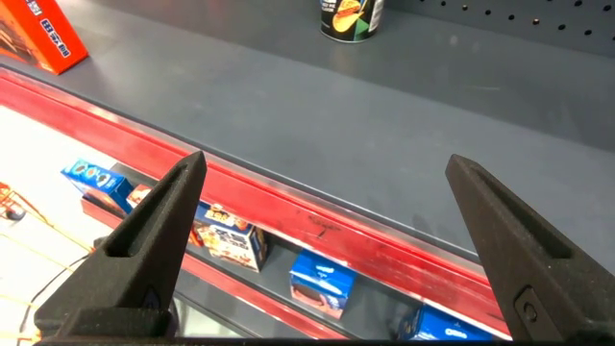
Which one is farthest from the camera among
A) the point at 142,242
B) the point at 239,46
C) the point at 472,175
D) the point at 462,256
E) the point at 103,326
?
the point at 239,46

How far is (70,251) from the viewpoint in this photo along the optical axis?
4.056ft

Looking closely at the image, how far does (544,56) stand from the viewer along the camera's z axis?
1.242 feet

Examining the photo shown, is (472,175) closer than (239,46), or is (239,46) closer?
(472,175)

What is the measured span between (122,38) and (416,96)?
0.347 meters

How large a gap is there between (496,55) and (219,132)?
1.097ft

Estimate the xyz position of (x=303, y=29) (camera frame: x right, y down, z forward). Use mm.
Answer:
(-5, -181, 396)

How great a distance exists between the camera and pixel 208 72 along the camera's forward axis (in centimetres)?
34.7

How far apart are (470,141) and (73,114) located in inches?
15.33

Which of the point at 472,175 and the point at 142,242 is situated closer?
the point at 142,242

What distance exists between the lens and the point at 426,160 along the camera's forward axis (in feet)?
0.933

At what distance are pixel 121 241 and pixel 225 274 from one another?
0.507 metres

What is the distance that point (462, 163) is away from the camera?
0.116m

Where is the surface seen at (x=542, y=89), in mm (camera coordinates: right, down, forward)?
(258, -92, 346)

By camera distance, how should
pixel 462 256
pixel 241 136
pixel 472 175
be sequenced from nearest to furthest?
pixel 472 175
pixel 462 256
pixel 241 136

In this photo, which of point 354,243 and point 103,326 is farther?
point 354,243

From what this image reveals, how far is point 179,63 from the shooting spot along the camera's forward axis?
0.353 meters

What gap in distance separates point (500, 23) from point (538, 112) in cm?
13.4

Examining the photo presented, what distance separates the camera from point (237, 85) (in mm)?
336

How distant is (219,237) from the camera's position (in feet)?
1.639

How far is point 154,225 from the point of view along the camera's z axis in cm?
9.0

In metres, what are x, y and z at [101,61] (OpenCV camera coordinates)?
(-0.230, -0.126, 0.351)

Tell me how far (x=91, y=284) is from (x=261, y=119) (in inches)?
9.96
